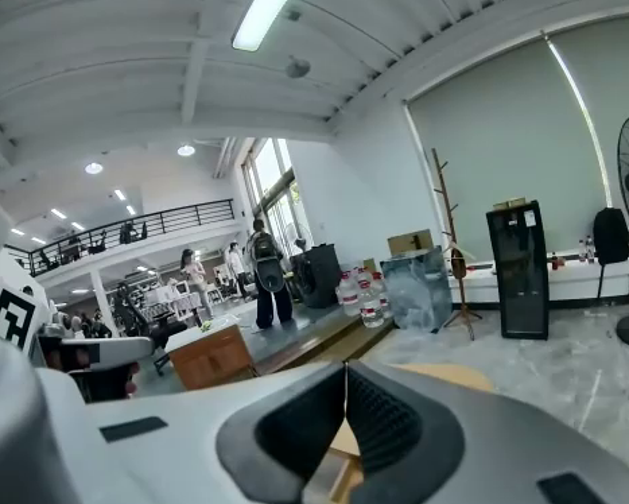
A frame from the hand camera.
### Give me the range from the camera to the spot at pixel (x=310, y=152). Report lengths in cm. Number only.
345.3

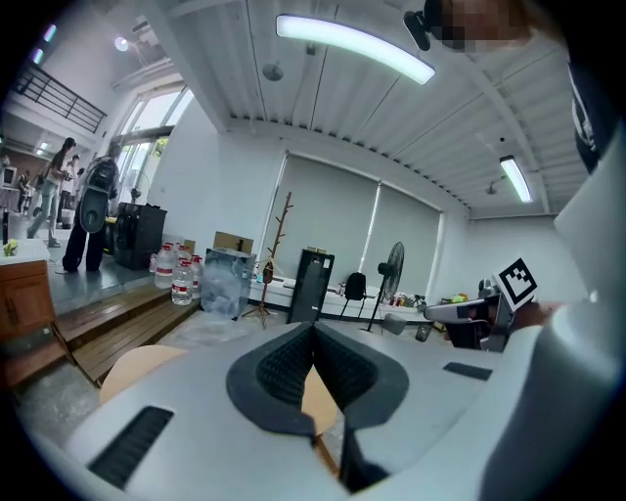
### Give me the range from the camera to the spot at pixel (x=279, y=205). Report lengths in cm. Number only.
235.6

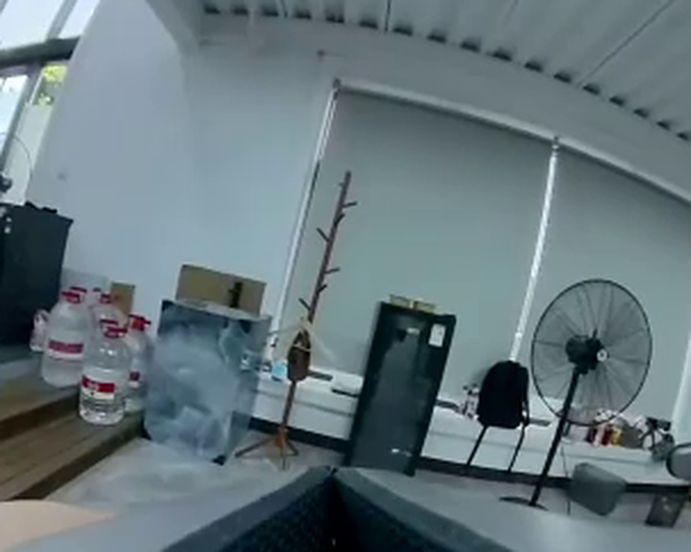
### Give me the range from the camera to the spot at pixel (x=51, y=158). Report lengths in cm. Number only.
233.2

